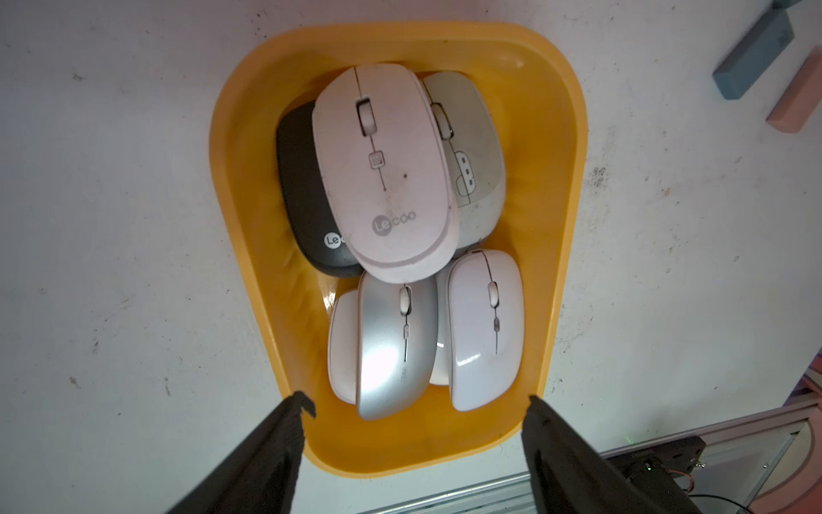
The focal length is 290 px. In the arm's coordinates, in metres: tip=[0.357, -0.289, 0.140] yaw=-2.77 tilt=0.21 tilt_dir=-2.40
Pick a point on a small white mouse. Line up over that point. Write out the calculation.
Small white mouse: at (486, 304)
Where the gripper would land: (384, 288)
Offset right in the image ≈ 0.063 m
Offset up in the image ≈ -0.013 m
Image right, in the arm's axes = (cos(yaw), sin(yaw)) = (cos(-2.77), sin(-2.77)) = (-0.932, -0.363)
Image up, in the arm's axes = (-sin(yaw), cos(yaw)) = (0.363, -0.932)
Move = offset right * image right + offset up * image up = 0.063 * (-0.932, -0.363) + (-0.013) * (0.363, -0.932) = (-0.063, -0.011) m
Goal = tip + move = (0.357, -0.289) + (-0.063, -0.011) = (0.294, -0.300) m
Distance to move = sqrt((-0.063)^2 + (-0.011)^2) = 0.064 m
Lined up already (within 0.02 m)? 0.064 >= 0.02, so no
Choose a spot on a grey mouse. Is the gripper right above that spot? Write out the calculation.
Grey mouse: at (398, 307)
Where the gripper would land: (384, 288)
Offset right in the image ≈ 0.007 m
Offset up in the image ≈ -0.011 m
Image right, in the arm's axes = (cos(yaw), sin(yaw)) = (cos(-2.77), sin(-2.77)) = (-0.932, -0.363)
Image up, in the arm's axes = (-sin(yaw), cos(yaw)) = (0.363, -0.932)
Move = offset right * image right + offset up * image up = 0.007 * (-0.932, -0.363) + (-0.011) * (0.363, -0.932) = (-0.011, 0.008) m
Goal = tip + move = (0.357, -0.289) + (-0.011, 0.008) = (0.346, -0.281) m
Distance to move = sqrt((-0.011)^2 + 0.008^2) = 0.014 m
Lined up (within 0.02 m)? 0.014 < 0.02, so yes
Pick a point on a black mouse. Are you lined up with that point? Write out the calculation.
Black mouse: at (323, 249)
Where the gripper would land: (384, 288)
Offset right in the image ≈ -0.033 m
Offset up in the image ≈ 0.023 m
Image right, in the arm's axes = (cos(yaw), sin(yaw)) = (cos(-2.77), sin(-2.77)) = (-0.932, -0.363)
Image up, in the arm's axes = (-sin(yaw), cos(yaw)) = (0.363, -0.932)
Move = offset right * image right + offset up * image up = -0.033 * (-0.932, -0.363) + 0.023 * (0.363, -0.932) = (0.039, -0.009) m
Goal = tip + move = (0.357, -0.289) + (0.039, -0.009) = (0.396, -0.298) m
Distance to move = sqrt(0.039^2 + (-0.009)^2) = 0.040 m
Lined up (within 0.02 m)? 0.040 >= 0.02, so no
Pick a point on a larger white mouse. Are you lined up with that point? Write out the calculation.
Larger white mouse: at (381, 157)
Where the gripper would land: (384, 288)
Offset right in the image ≈ 0.000 m
Offset up in the image ≈ 0.071 m
Image right, in the arm's axes = (cos(yaw), sin(yaw)) = (cos(-2.77), sin(-2.77)) = (-0.932, -0.363)
Image up, in the arm's axes = (-sin(yaw), cos(yaw)) = (0.363, -0.932)
Move = offset right * image right + offset up * image up = 0.000 * (-0.932, -0.363) + 0.071 * (0.363, -0.932) = (0.026, -0.066) m
Goal = tip + move = (0.357, -0.289) + (0.026, -0.066) = (0.383, -0.355) m
Distance to move = sqrt(0.026^2 + (-0.066)^2) = 0.071 m
Lined up (within 0.02 m)? 0.071 >= 0.02, so no
